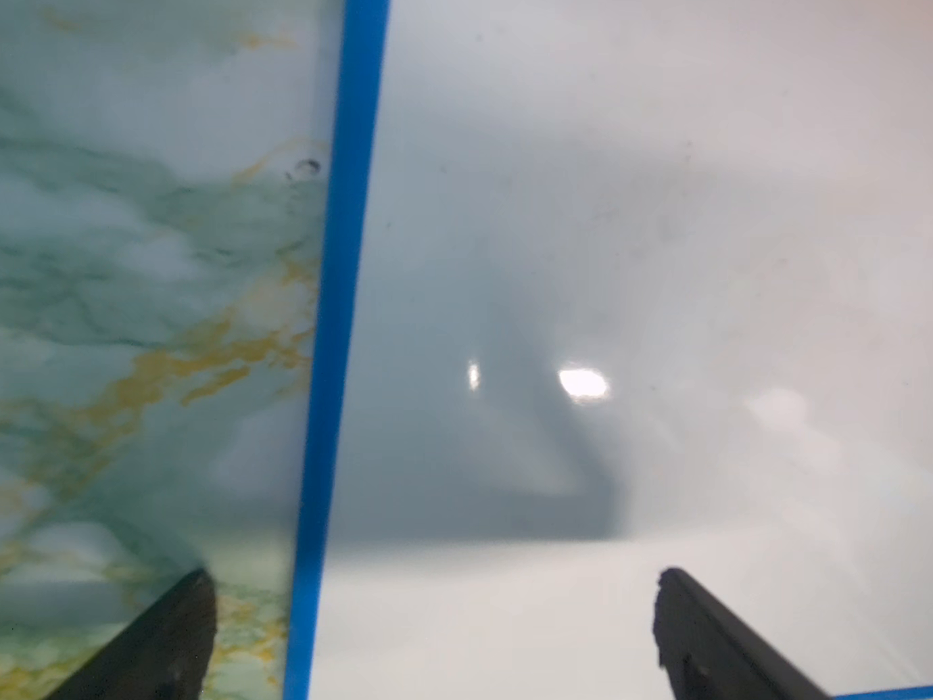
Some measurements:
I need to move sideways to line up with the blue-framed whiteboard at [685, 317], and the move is 0.052 metres to the right.
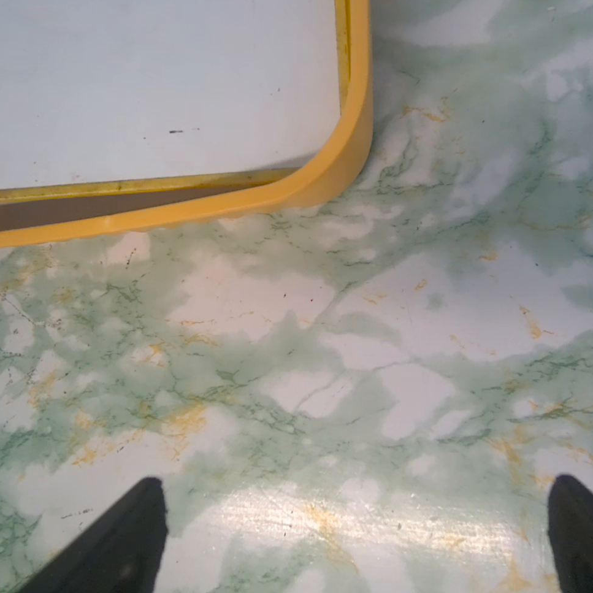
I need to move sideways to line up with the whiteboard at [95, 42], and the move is 0.117 metres to the left.
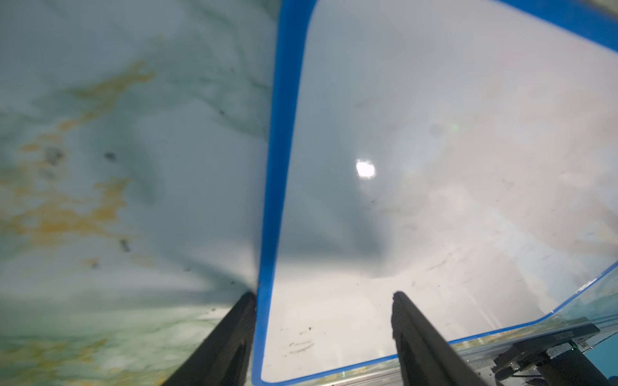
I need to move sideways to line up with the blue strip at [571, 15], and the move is 0.068 metres to the right.
